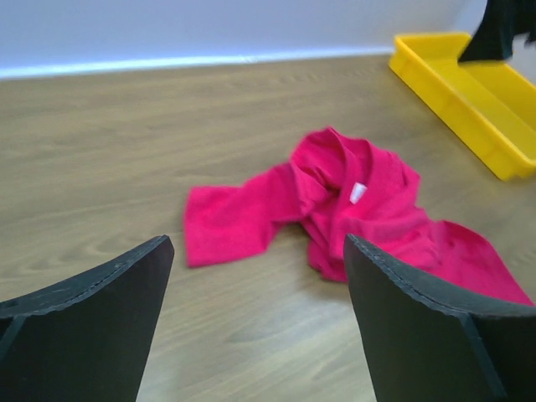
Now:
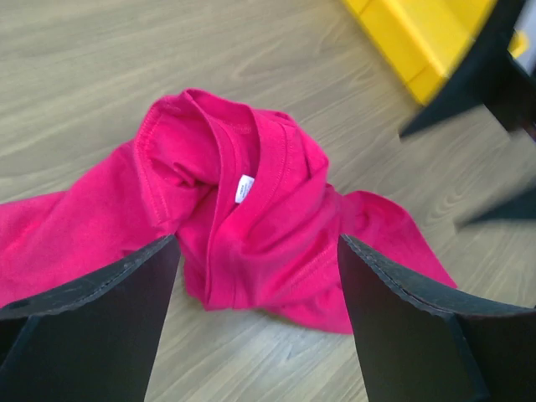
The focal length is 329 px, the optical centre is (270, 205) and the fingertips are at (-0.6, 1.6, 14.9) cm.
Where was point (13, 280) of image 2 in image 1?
[205, 231]
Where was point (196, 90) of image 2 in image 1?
[333, 128]
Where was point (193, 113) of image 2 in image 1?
[330, 141]
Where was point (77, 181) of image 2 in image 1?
[248, 180]
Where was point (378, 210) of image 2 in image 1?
[462, 240]
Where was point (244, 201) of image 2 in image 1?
[357, 201]
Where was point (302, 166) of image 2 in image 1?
[401, 179]
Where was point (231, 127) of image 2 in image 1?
[353, 153]
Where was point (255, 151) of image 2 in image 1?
[367, 169]
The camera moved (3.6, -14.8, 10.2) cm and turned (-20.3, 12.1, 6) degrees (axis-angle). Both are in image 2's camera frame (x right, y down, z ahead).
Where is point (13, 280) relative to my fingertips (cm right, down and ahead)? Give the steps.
Same point in image 1: (205, 231)
Lens distortion: small
With the camera's turn undone = (205, 231) rotated by (20.3, -12.1, -6) degrees = (121, 121)
Shift in y = 121 - 280 = -159 px
Pixels from centre = 121 - 205 = -84 px
Depth = (focal length · move down - pixels from centre · move ahead) / shift = (329 · (-14.8) - (-84) · 10.2) / (-159) = (-4869.2 - (-856.8)) / (-159) = -4012.4 / (-159) = 25.2 cm
Right of the camera ≈ -20.0 cm
Down from the camera ≈ 5.9 cm
From the fingertips = (right, down, depth) - fingertips = (-20.0, 5.9, 25.2) - (-0.6, 1.6, 14.9) = (-19.4, 4.3, 10.3) cm
If I closed now, would that point be between the fingertips? no
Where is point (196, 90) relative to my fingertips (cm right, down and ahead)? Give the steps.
Same point in image 1: (333, 128)
Lens distortion: small
With the camera's turn undone = (333, 128) rotated by (20.3, -12.1, -6) degrees = (250, -14)
Shift in y = -14 - 90 = -104 px
Pixels from centre = -14 - 205 = -219 px
Depth = (focal length · move down - pixels from centre · move ahead) / shift = (329 · (-14.8) - (-219) · 10.2) / (-104) = (-4869.2 - (-2233.8)) / (-104) = -2635.4 / (-104) = 25.3 cm
Right of the camera = (x - centre x) · depth / focal length = (196 - 270) · 25.3 / 329 = -5.7 cm
Down from the camera = (y - centre y) · depth / focal length = (90 - 205) · 25.3 / 329 = -8.8 cm
From the fingertips = (right, down, depth) - fingertips = (-5.7, -8.8, 25.3) - (-0.6, 1.6, 14.9) = (-5.1, -10.4, 10.4) cm
If I closed now, would that point be between the fingertips? no
